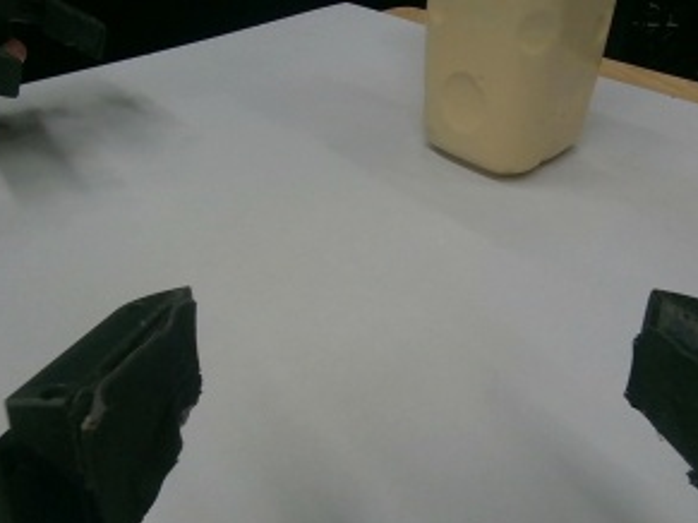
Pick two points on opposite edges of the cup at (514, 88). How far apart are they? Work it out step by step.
Actual span ≈ 9.6 cm
Opposite edges: (425, 88), (593, 88)
Span in pixels = 593 - 425 = 168 px
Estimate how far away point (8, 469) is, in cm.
6.2
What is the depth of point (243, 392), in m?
0.20
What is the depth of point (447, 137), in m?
0.32
